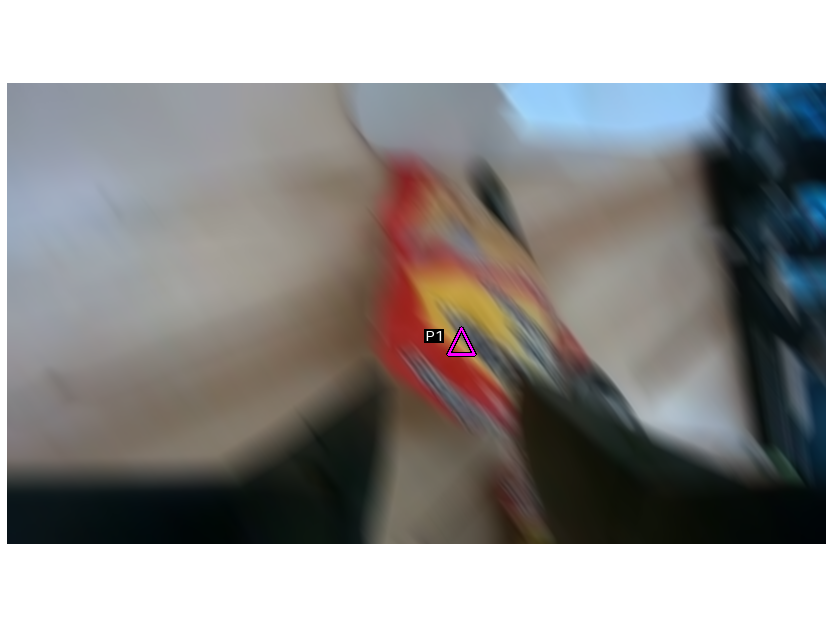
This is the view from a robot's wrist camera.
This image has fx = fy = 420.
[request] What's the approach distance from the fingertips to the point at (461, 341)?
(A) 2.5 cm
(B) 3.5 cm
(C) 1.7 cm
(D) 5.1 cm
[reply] B
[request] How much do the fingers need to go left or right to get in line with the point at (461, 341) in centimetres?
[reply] 0.4 cm right.
